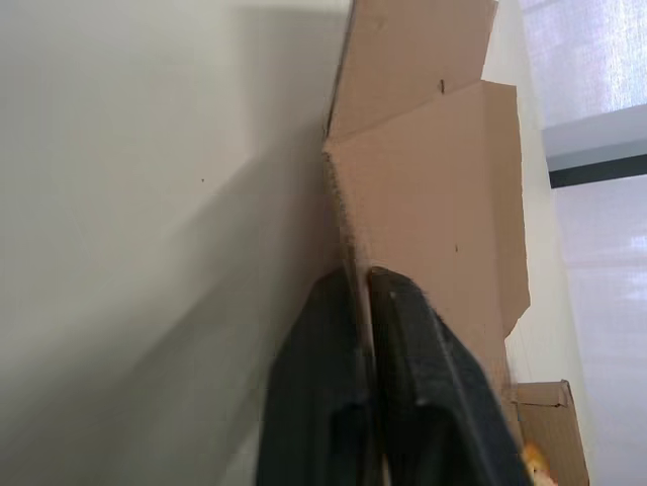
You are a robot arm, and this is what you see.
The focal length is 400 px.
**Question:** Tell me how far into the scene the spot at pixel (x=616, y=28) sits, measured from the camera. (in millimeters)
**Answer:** 609mm

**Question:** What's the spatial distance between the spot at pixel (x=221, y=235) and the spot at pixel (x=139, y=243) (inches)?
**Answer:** 0.7in

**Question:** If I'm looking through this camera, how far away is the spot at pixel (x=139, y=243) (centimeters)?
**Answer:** 7.4cm

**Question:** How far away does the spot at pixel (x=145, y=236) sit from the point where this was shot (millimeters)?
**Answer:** 75mm

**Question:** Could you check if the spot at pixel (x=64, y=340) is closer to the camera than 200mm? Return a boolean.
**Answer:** True

